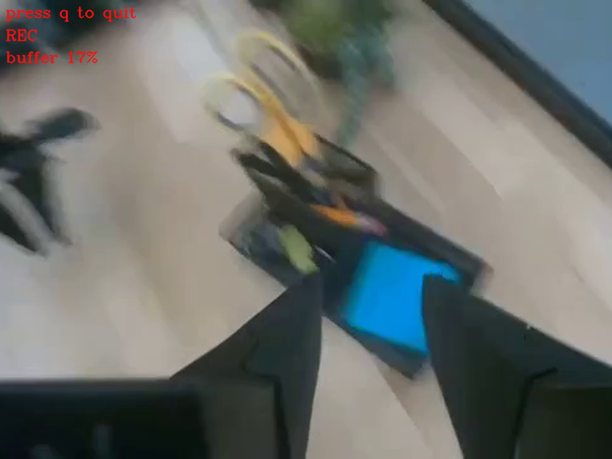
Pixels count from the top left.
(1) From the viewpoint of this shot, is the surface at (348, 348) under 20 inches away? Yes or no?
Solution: Yes.
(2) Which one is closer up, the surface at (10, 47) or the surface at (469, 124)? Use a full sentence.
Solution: Between the surface at (10, 47) and the surface at (469, 124), the one more in the foreground is the surface at (469, 124).
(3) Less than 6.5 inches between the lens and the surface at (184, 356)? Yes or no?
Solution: No.
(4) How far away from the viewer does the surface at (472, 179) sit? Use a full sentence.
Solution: The surface at (472, 179) sits 15.1 inches from the camera.
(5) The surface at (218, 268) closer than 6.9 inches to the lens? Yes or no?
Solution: No.
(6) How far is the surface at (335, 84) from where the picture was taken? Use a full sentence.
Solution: From where the picture was taken, the surface at (335, 84) is about 17.9 inches away.
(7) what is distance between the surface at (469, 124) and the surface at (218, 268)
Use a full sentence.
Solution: Going straight from the surface at (469, 124) to the surface at (218, 268) covers 11.2 inches.
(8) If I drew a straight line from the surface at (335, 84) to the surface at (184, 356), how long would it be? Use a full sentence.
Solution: Measured in 3D, the distance from the surface at (335, 84) to the surface at (184, 356) is 12.4 inches.
